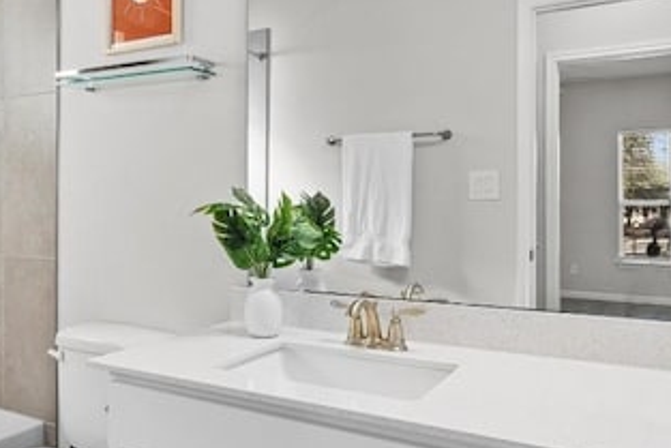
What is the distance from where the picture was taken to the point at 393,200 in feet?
5.48

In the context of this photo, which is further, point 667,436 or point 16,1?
point 16,1

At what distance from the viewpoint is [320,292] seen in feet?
5.84

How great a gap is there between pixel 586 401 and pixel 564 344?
1.09ft

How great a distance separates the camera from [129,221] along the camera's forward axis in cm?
208

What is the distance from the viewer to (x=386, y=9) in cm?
167

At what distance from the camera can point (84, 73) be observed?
201 cm

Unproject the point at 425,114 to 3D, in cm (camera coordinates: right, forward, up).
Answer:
(21, 163, 27)

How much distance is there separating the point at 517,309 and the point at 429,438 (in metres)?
0.58

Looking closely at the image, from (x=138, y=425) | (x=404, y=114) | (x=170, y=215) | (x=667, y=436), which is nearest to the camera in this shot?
(x=667, y=436)

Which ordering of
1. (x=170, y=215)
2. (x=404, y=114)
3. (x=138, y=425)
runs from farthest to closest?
(x=170, y=215)
(x=404, y=114)
(x=138, y=425)

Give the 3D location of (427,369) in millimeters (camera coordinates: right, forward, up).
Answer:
(190, 1435, -310)

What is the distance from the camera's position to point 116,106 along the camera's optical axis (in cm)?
209

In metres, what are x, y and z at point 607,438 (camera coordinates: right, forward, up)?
(0.39, 1.00, -0.31)

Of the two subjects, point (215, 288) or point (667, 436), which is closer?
point (667, 436)

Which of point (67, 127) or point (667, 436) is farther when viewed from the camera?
point (67, 127)

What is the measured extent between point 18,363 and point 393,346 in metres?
1.56

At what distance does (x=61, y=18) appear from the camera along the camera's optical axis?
86.9 inches

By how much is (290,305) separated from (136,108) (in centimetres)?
83

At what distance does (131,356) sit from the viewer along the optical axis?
1380 mm

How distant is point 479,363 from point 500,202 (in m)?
0.38

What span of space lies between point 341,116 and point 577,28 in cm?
58

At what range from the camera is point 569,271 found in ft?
5.00
